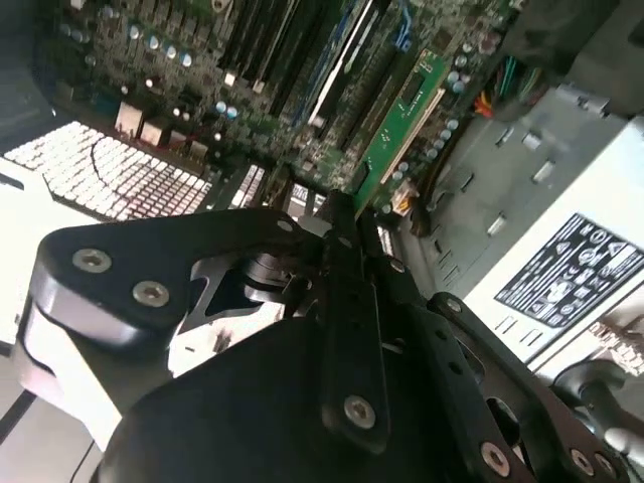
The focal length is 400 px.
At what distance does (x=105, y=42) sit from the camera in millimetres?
302

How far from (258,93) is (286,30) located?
0.052 m

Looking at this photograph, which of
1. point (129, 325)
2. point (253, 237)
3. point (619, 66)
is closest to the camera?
point (129, 325)

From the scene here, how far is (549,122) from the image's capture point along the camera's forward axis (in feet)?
0.738

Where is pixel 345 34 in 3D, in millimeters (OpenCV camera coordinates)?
(15, -120, 233)

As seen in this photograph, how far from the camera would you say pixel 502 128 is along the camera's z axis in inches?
10.65

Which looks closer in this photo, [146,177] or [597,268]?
[597,268]

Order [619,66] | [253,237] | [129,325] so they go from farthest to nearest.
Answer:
[619,66]
[253,237]
[129,325]

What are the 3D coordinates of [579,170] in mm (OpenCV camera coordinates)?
(124, -33, 190)

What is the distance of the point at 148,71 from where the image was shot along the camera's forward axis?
1.024ft

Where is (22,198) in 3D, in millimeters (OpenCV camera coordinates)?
(-169, -23, 223)

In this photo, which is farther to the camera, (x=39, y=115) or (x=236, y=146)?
(x=236, y=146)

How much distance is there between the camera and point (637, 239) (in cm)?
20.1

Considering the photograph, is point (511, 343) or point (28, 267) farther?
point (28, 267)

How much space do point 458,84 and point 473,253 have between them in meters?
0.137

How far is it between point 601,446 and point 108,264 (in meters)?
0.112

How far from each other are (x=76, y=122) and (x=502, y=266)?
0.312m

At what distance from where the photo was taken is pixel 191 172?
12.44 inches

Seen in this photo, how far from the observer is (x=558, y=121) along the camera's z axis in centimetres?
21.7

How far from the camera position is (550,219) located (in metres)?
0.200

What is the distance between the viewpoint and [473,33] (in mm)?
286

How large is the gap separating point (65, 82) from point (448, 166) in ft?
1.000

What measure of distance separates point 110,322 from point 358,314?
0.164 feet
